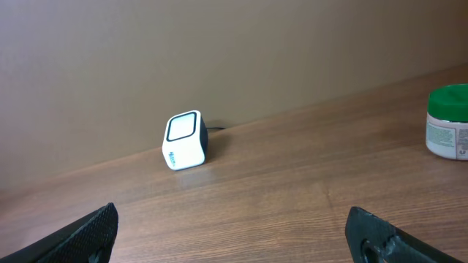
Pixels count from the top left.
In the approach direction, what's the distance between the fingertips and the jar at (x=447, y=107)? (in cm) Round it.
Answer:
roughly 21 cm
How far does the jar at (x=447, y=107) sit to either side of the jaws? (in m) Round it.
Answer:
right: 0.27 m
